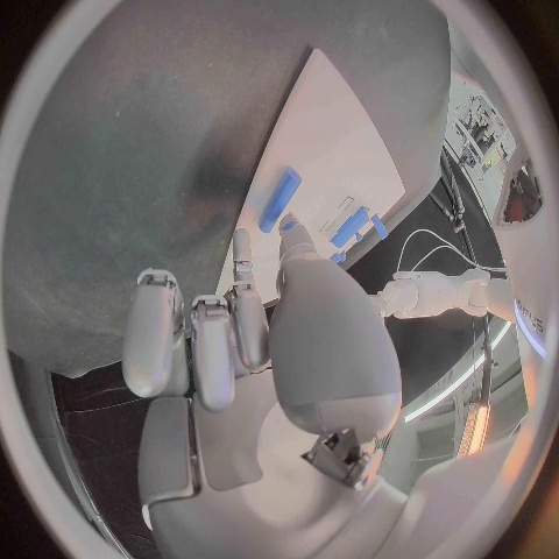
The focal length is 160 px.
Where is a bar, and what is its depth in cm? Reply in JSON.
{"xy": [280, 198], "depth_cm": 12.2}
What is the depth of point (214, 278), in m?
0.195
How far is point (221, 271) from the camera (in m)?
0.191
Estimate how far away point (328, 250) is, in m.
0.320
